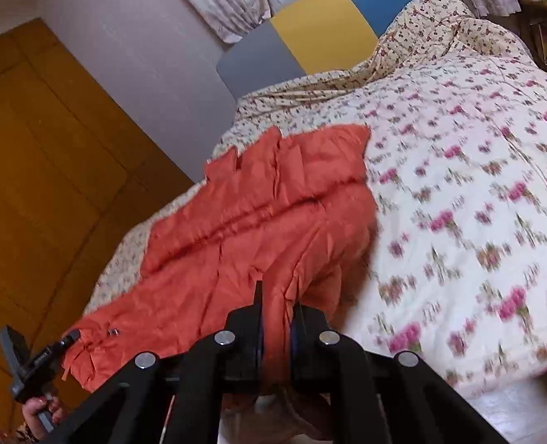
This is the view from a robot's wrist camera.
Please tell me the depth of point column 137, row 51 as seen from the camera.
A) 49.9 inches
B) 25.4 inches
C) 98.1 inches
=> A)
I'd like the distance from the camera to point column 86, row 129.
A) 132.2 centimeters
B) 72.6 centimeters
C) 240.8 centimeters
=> A)
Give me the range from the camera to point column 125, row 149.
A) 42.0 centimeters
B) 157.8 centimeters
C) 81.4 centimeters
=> B)
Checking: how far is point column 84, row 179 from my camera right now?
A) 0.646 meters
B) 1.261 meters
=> B)
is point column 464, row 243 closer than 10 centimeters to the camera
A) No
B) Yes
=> A)
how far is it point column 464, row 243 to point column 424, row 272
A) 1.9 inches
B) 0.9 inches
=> A)
